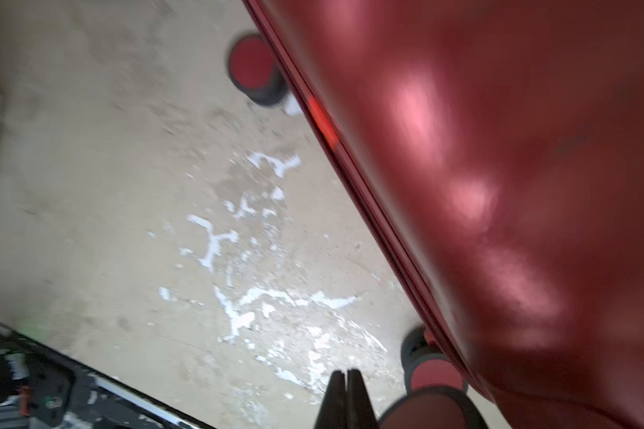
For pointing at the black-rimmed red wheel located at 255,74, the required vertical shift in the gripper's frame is up.
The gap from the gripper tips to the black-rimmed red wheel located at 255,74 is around 28.2 cm.
